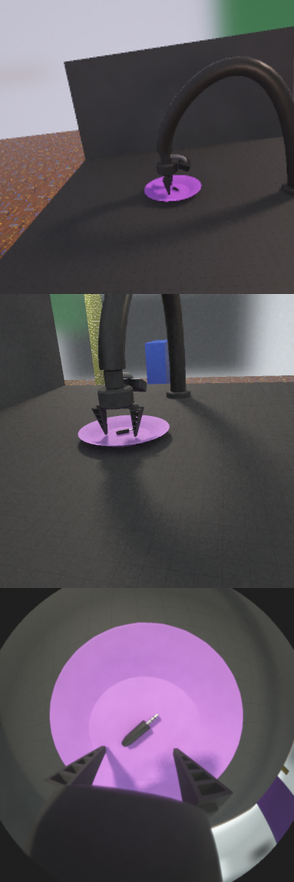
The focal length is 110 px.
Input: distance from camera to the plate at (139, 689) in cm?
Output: 8.8 centimeters
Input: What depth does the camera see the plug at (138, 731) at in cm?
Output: 9.4 centimeters
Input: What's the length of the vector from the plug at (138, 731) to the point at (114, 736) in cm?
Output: 3.1 centimeters
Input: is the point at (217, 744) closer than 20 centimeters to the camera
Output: Yes
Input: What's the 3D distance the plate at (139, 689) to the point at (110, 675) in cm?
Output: 3.0 centimeters
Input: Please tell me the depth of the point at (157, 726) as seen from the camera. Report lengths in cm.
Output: 10.2 centimeters
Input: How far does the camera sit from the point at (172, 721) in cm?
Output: 10.0 centimeters
